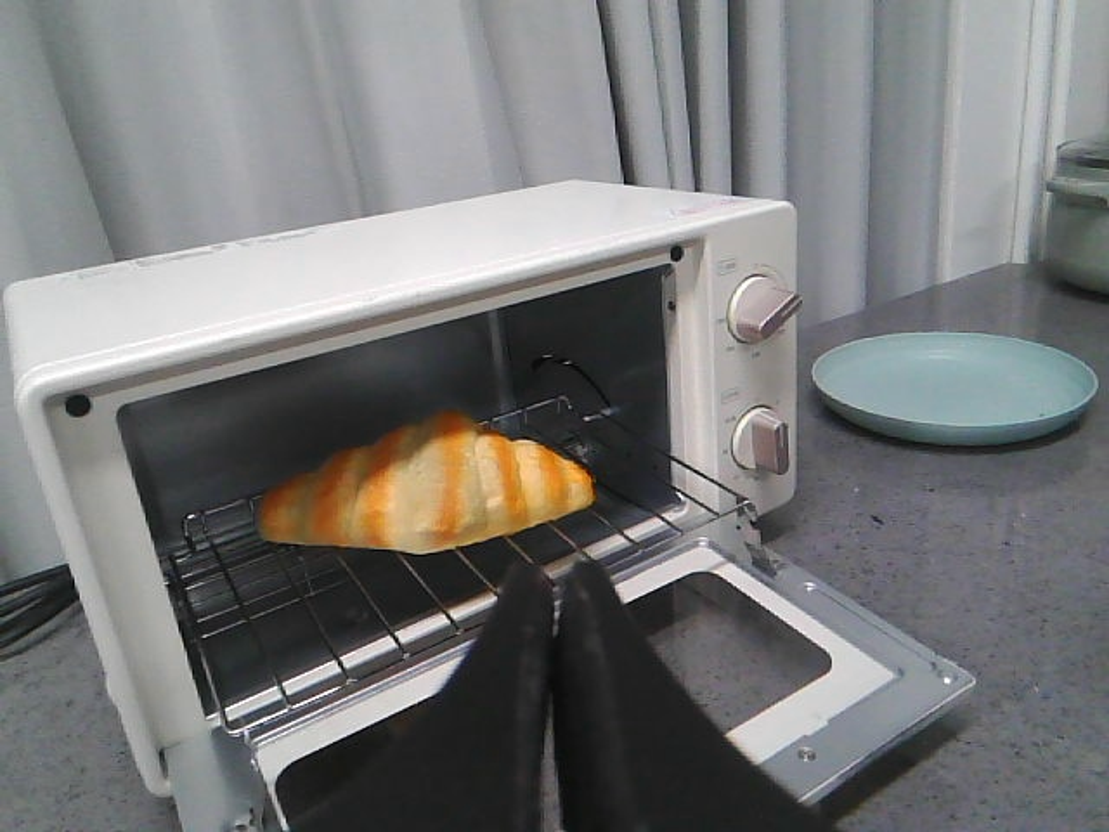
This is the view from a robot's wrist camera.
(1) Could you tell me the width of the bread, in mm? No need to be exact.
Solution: 62
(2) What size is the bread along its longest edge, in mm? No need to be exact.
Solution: 145
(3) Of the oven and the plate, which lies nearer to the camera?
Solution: oven
